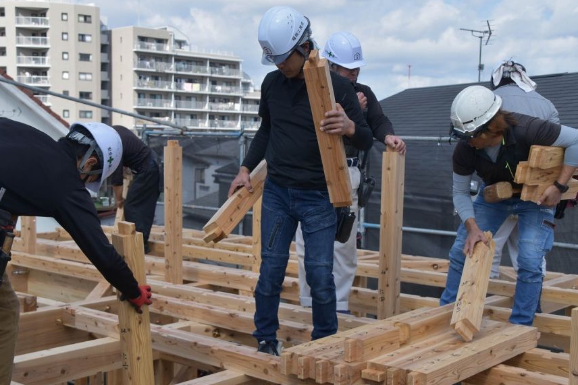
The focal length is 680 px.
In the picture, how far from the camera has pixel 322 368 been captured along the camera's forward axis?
10.2 feet

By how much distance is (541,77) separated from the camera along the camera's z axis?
1323 centimetres

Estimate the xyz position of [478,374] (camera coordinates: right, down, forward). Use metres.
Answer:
(0.96, 0.92, 3.41)

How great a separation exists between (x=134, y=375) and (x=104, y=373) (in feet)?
13.2

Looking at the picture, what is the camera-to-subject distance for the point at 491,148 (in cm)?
393

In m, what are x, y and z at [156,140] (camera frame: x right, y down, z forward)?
(-2.27, -0.89, 11.60)

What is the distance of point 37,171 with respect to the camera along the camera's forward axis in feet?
8.50

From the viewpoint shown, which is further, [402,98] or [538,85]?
[402,98]

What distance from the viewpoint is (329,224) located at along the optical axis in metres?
3.52

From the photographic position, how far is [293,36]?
3.27 m

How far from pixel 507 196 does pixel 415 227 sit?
4.37 meters

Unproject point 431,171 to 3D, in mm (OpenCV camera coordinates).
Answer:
(1719, -252, 8149)

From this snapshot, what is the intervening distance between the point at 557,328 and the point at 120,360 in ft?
8.88

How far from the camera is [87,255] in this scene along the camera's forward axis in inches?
106

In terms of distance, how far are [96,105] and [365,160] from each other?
515cm

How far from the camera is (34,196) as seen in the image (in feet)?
8.45

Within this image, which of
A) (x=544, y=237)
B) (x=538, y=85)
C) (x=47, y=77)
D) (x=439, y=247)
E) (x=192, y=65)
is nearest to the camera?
(x=544, y=237)

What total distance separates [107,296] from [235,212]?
206 centimetres

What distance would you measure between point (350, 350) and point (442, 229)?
5.26 metres

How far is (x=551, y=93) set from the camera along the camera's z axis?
464 inches

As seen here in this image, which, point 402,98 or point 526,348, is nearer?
point 526,348

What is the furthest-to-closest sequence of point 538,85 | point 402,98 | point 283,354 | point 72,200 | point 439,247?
point 402,98 > point 538,85 > point 439,247 > point 283,354 > point 72,200

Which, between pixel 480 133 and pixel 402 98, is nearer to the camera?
pixel 480 133
